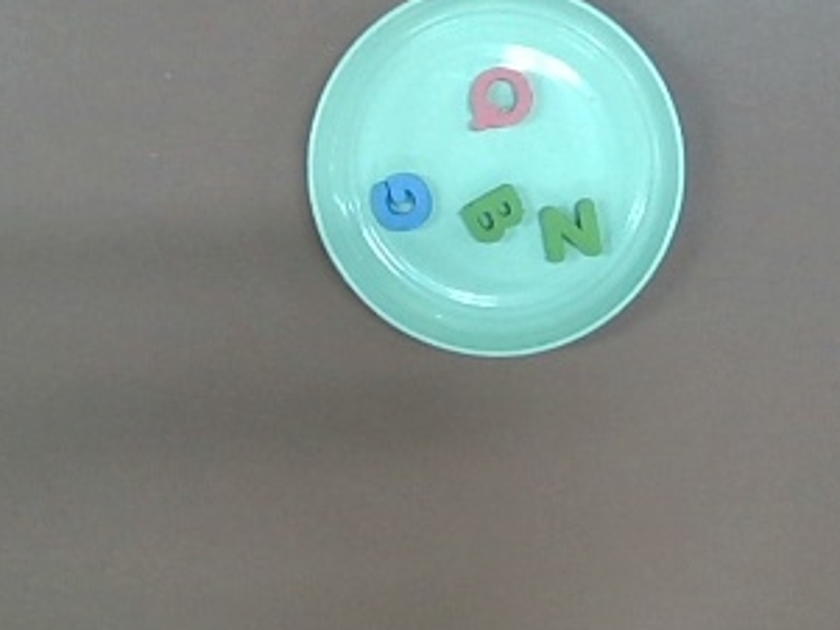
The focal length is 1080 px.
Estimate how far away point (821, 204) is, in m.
0.590
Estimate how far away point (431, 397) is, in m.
0.620
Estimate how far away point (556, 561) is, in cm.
63.8
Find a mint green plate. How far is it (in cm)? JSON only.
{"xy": [495, 171], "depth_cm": 58.9}
